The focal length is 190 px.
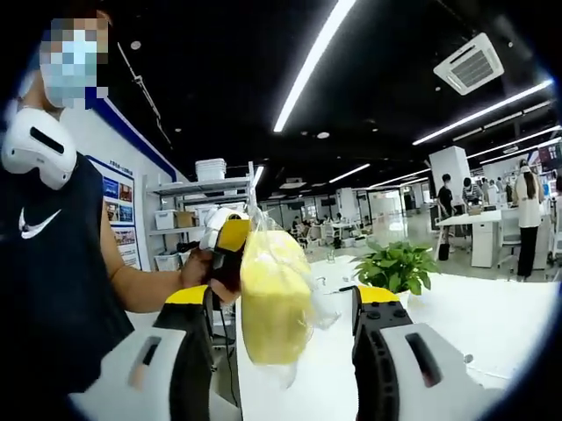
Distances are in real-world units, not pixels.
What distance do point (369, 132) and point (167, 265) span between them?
13.447ft

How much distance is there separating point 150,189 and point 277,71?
212.8 centimetres

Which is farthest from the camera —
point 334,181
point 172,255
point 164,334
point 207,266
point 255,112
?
point 334,181

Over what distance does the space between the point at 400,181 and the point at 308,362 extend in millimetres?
6181

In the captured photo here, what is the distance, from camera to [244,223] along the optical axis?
0.589 ft

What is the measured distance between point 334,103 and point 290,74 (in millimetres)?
893

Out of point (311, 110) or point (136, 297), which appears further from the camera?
point (311, 110)

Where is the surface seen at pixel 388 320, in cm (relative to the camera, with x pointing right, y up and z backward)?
(5.0, -5.3, -6.4)

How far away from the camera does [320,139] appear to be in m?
3.450

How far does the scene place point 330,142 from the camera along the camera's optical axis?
3.629 metres

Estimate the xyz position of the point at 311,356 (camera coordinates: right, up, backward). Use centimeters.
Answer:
(9.9, -51.1, -47.3)

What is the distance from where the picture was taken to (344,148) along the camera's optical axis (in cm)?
386.4

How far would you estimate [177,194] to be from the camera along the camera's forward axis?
2493 millimetres

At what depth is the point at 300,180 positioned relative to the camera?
222.91 inches

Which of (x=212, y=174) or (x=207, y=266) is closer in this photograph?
(x=207, y=266)

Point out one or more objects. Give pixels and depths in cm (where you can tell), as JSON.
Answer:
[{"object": "potted plant", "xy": [400, 267], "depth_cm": 55.9}, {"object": "white table", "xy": [492, 324]}]

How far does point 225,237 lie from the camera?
181 mm

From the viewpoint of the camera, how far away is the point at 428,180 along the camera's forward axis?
14.722 ft
